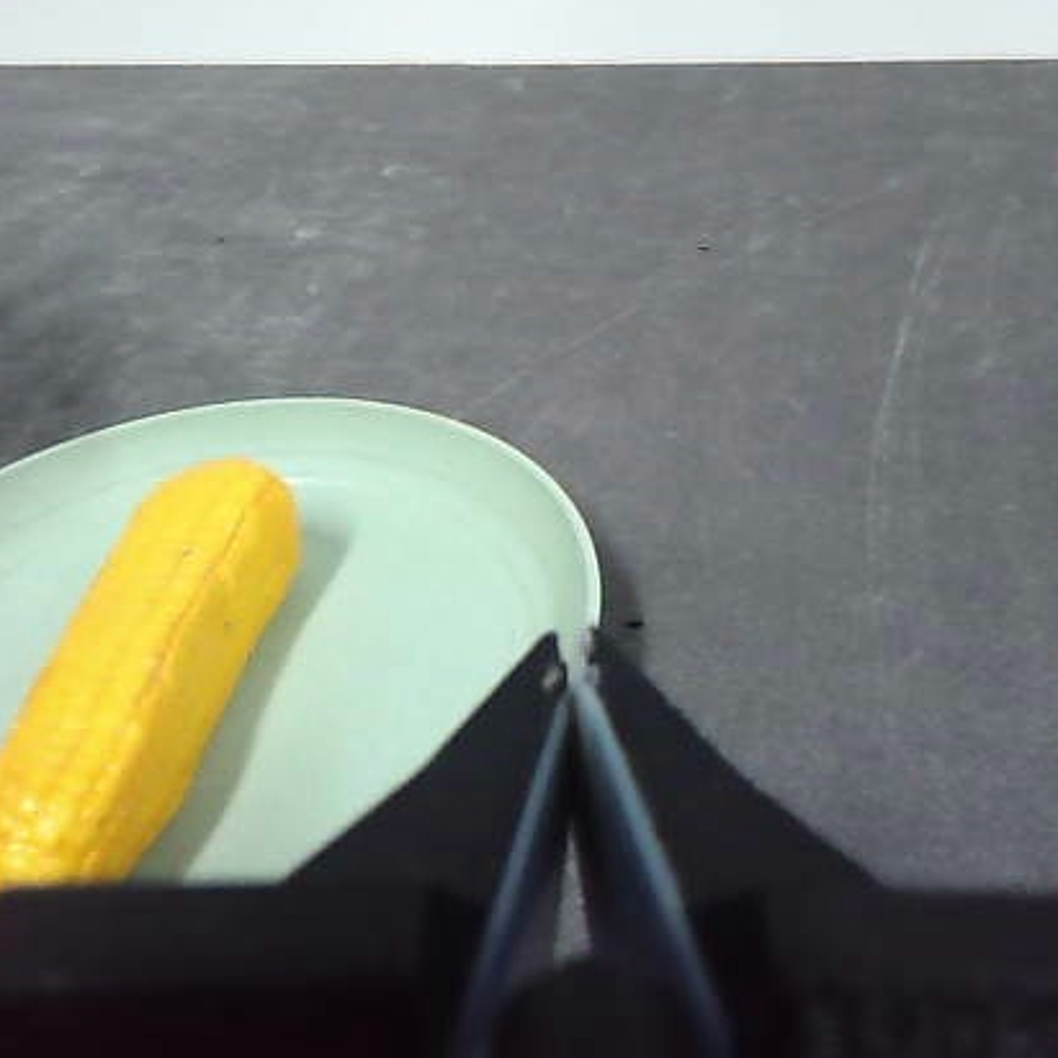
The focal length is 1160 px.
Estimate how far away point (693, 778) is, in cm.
9.5
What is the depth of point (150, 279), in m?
0.52
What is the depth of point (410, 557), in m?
0.34
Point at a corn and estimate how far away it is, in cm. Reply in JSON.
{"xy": [142, 670], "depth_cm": 25.4}
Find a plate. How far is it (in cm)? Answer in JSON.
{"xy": [480, 572], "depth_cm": 32.6}
